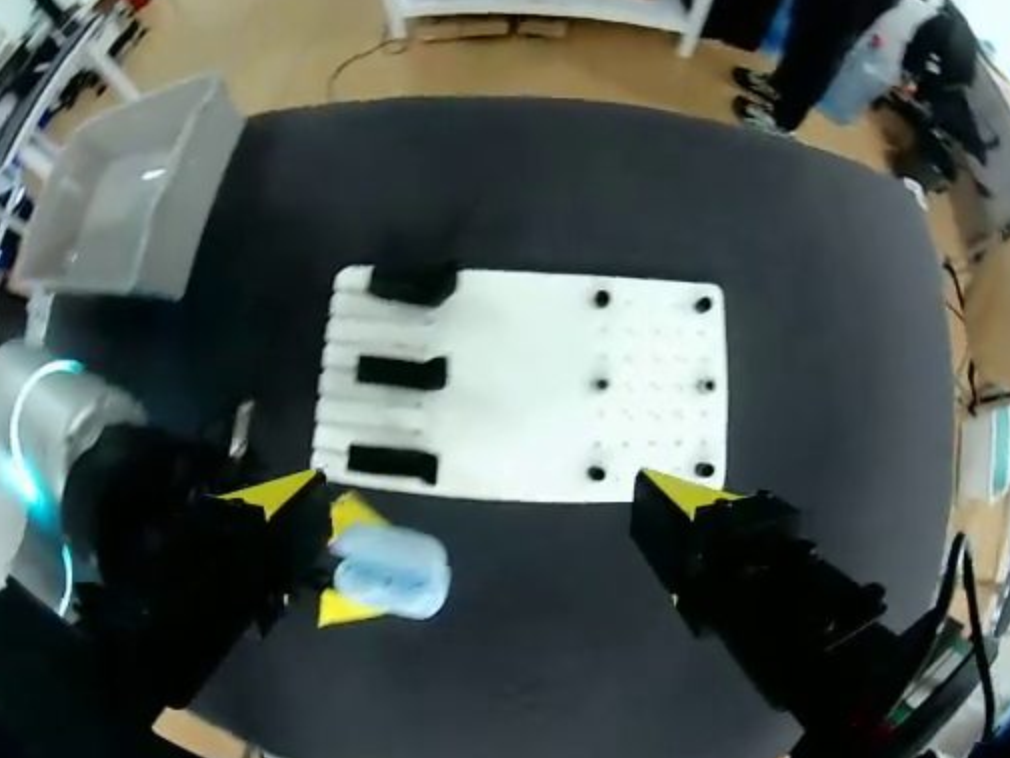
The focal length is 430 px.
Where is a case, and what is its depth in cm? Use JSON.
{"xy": [391, 571], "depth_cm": 14.8}
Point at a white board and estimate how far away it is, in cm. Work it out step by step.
Location: (543, 387)
Endpoints: (516, 500), (528, 272)
Span in pixels = √((528 − 516)² + (500 − 272)²) = 228 px
True span ≈ 15.9 cm
Distance = focal length × true span / span in pixels = 430 × 15.9 / 228 = 30.0 cm
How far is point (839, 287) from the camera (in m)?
0.289
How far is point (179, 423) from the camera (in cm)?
29.4
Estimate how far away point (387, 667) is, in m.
0.238
